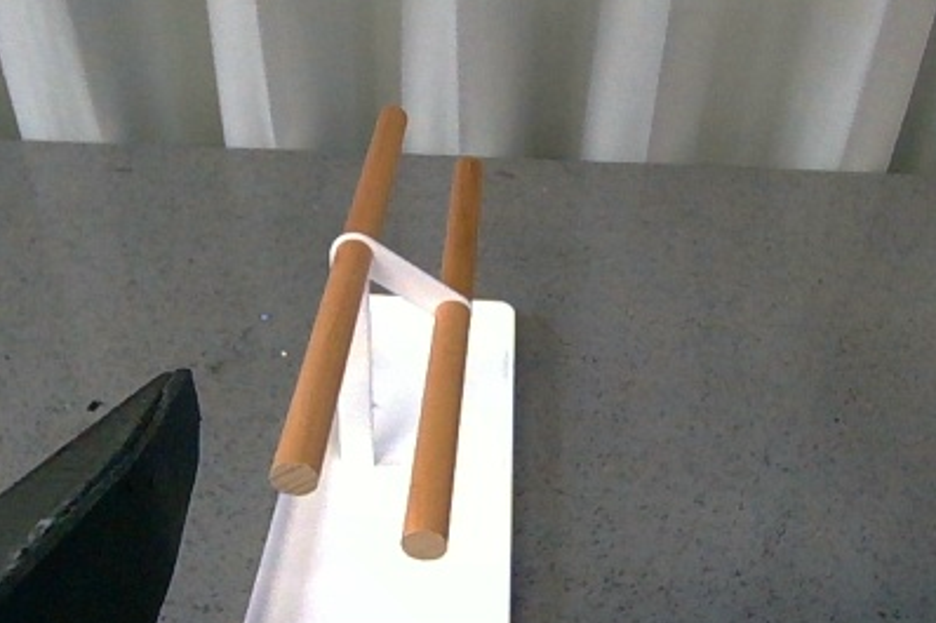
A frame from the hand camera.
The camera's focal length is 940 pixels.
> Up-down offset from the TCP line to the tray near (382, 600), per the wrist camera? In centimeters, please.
down 26.0 cm
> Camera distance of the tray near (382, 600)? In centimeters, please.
approximately 38.3 cm
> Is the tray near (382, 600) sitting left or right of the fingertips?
left
